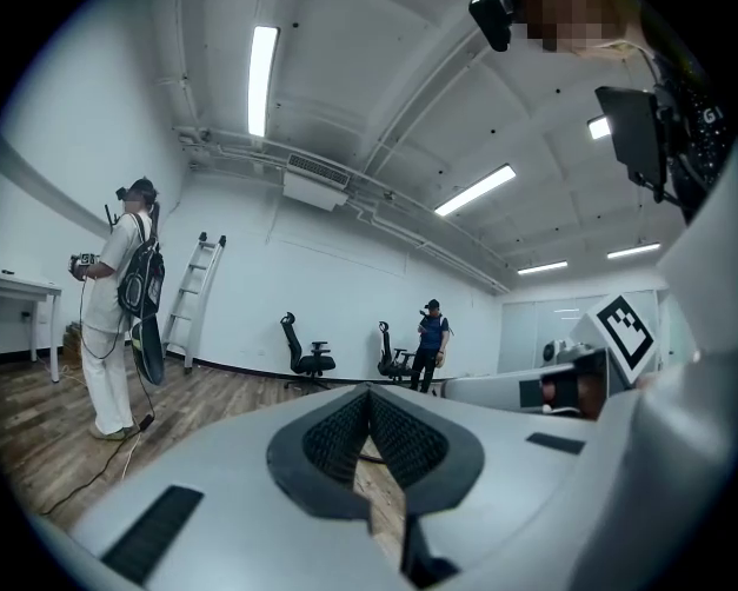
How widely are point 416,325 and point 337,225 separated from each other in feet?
8.37

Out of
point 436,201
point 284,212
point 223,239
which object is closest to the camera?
point 223,239

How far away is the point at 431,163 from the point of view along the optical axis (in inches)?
94.72

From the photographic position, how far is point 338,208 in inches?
124.95

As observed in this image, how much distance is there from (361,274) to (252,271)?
1.86 m

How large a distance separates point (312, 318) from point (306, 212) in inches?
73.80

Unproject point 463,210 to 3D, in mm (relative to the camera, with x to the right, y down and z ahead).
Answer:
(2027, -1839, 3350)

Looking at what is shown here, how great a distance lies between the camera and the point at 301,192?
2500 mm

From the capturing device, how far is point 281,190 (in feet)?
8.95

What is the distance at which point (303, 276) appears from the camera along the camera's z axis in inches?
110.39

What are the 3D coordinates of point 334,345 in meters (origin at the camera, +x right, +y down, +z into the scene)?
(-0.576, 0.849, 2.915)

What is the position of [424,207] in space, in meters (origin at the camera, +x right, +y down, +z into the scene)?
(0.878, -1.395, 2.585)

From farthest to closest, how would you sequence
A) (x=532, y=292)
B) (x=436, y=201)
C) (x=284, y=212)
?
(x=532, y=292) > (x=436, y=201) > (x=284, y=212)

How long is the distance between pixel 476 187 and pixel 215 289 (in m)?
3.87

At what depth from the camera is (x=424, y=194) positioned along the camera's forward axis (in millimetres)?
3151

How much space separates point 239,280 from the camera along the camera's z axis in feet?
7.76

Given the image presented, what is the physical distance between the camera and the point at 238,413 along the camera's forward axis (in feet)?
4.14

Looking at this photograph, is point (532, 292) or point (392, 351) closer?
point (392, 351)

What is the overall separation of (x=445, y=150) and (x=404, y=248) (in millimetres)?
2058

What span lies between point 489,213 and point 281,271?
426.1 cm

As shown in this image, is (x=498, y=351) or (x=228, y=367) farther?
(x=498, y=351)

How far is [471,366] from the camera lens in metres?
4.35

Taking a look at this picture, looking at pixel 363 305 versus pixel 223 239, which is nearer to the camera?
pixel 223 239
